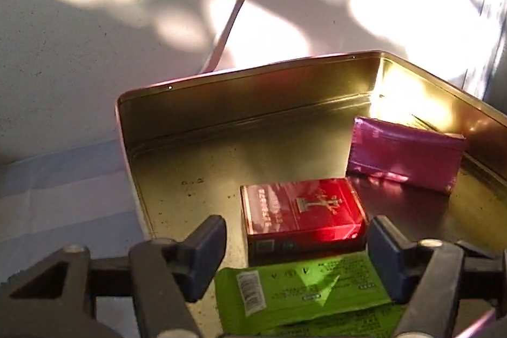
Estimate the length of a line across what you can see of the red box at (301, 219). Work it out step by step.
Physical span: about 8.6 cm
Opposite edges: (244, 226), (364, 212)
Apparent span = sqrt((364 - 244)^2 + (226 - 212)^2) = 121 px
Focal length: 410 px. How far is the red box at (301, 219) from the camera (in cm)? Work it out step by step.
Depth = focal length * physical span / apparent span = 410 * 8.6 / 121 = 29.1 cm
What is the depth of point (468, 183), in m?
0.355
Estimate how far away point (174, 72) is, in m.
0.416
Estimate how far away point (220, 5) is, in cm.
40.5
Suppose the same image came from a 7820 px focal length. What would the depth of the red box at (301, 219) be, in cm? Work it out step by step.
Depth = focal length * physical span / apparent span = 7820 * 8.6 / 121 = 555.8 cm
